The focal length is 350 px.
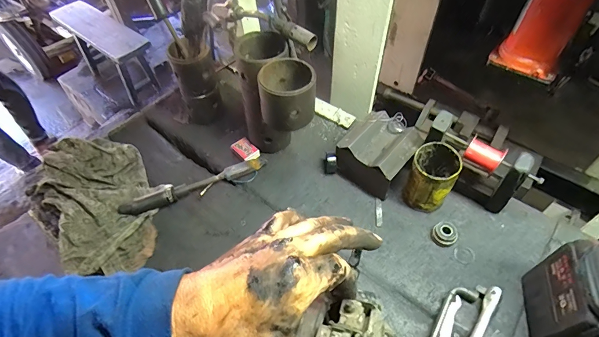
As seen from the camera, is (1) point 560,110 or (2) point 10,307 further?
(1) point 560,110

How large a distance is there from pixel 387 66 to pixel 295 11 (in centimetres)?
126.0

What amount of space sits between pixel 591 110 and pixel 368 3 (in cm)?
216.5

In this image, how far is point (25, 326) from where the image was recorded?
23.8 cm

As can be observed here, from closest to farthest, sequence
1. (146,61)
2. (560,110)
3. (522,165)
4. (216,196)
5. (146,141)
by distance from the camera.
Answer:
(522,165)
(216,196)
(146,141)
(560,110)
(146,61)

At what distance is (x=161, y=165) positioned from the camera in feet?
2.436

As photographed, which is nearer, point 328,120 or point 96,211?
point 96,211

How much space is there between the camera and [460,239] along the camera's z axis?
23.75 inches

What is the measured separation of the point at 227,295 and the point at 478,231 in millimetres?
525

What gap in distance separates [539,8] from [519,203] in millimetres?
359

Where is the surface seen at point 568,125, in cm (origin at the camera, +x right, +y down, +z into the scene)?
(172.9, -27.4, 222.9)

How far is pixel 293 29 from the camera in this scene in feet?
1.834

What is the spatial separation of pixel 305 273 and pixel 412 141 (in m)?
0.456

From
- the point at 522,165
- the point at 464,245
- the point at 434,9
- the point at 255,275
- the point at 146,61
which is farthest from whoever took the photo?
the point at 146,61

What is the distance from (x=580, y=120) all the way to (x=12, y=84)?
3.372 m

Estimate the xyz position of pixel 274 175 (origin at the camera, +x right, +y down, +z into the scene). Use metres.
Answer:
(-0.050, 0.015, 0.698)

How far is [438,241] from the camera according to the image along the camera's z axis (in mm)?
587

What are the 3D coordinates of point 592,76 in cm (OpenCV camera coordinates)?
(175.6, -54.9, 207.1)

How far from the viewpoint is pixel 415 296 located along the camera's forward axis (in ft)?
1.793

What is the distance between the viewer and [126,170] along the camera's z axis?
71.1 cm

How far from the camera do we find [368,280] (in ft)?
1.884

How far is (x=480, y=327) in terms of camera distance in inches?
19.71

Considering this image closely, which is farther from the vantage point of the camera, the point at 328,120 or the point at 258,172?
the point at 328,120
